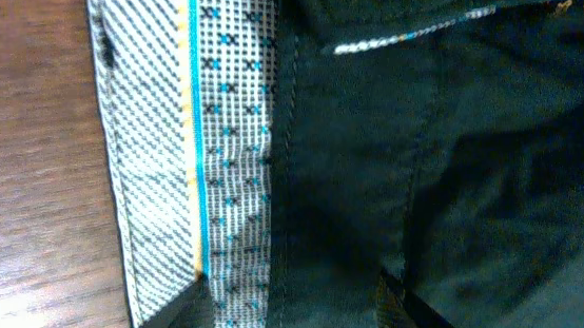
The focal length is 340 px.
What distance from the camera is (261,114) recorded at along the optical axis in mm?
85

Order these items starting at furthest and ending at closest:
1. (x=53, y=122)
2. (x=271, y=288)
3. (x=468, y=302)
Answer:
(x=468, y=302) → (x=271, y=288) → (x=53, y=122)

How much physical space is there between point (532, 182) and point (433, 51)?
67mm

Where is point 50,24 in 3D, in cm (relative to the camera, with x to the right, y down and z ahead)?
(-5.0, -2.9, 7.2)

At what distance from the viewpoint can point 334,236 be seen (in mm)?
104

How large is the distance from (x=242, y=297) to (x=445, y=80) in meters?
0.087

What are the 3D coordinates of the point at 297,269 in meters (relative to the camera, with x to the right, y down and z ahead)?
(0.002, 0.031, 0.101)

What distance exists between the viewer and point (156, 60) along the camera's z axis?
0.242ft

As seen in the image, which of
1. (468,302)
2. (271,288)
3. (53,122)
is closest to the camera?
(53,122)

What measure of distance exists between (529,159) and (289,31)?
0.099 meters

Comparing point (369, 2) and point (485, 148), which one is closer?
point (369, 2)

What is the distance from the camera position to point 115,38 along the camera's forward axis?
0.071 m

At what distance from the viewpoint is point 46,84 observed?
7.5 cm

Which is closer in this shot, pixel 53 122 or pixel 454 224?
pixel 53 122

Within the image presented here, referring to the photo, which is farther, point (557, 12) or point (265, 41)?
point (557, 12)

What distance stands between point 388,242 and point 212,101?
7.2 cm

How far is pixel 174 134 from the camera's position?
7.9cm

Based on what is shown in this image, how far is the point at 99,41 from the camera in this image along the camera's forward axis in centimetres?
7.2

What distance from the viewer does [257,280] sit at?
0.096 metres

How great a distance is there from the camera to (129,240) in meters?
0.085

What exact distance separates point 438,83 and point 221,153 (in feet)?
0.217

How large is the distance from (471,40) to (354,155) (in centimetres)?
5.0

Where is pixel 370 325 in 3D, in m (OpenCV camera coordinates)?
(0.026, 0.054, 0.113)
